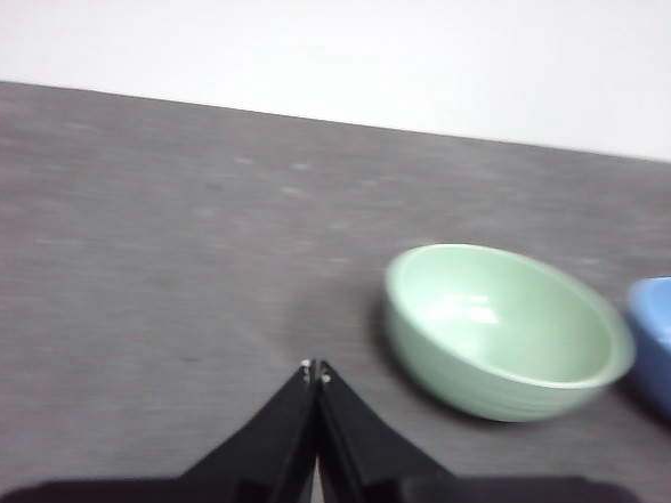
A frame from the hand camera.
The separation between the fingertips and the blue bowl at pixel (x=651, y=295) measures 329mm.
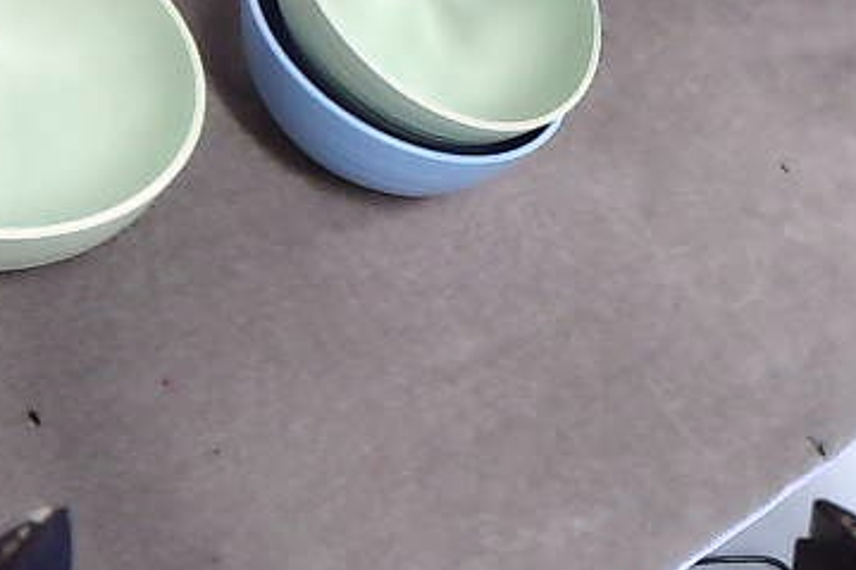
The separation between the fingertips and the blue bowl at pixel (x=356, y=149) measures 270mm.
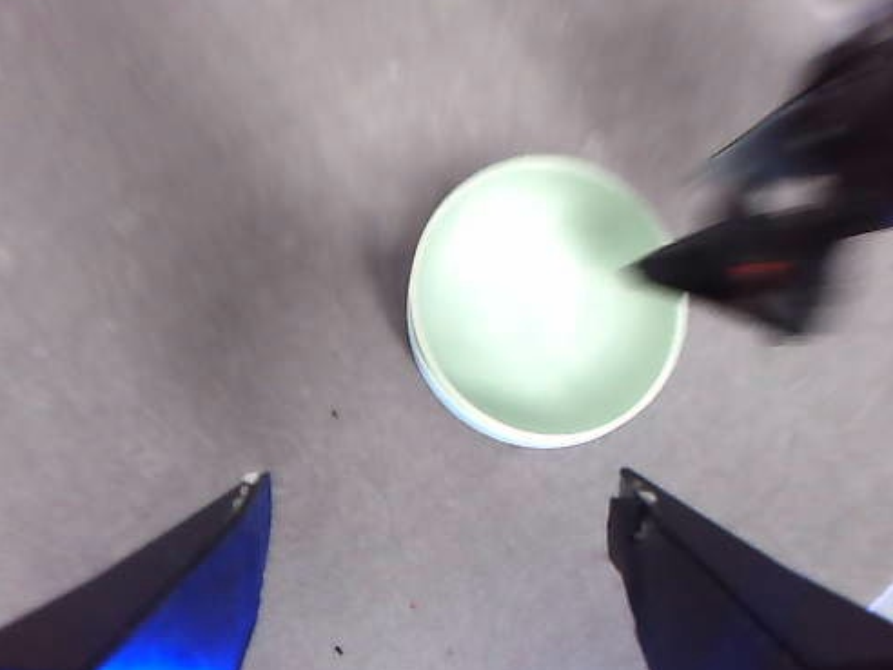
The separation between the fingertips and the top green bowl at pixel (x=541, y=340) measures 342mm.
